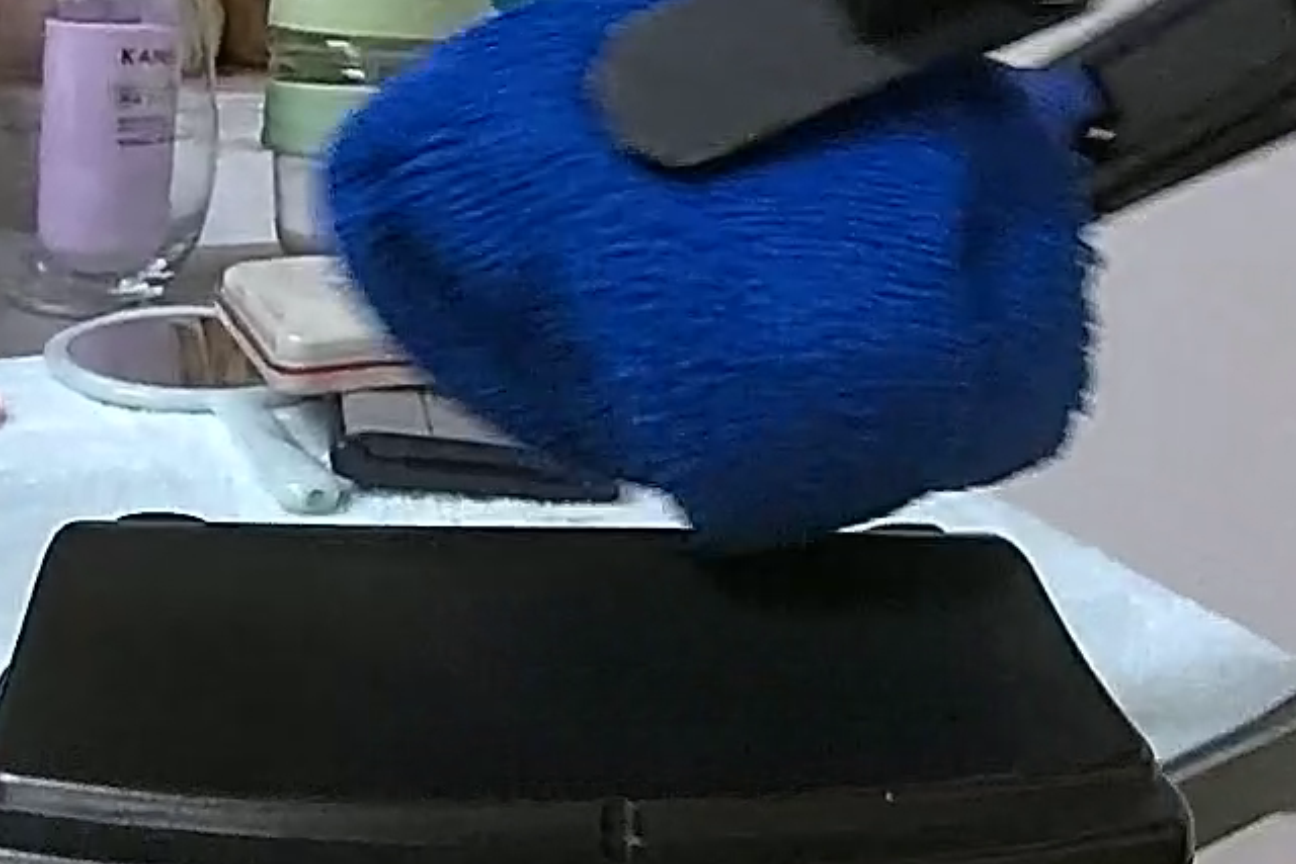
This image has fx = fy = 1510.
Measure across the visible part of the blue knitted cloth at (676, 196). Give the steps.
Physical size ≈ 8.2 cm
Edges: (422, 62), (1077, 407)
Size in the image = sqrt((1077 - 422)^2 + (407 - 62)^2) = 740 px
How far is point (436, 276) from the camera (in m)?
0.162
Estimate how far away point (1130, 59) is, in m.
0.196
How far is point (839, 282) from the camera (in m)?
0.142
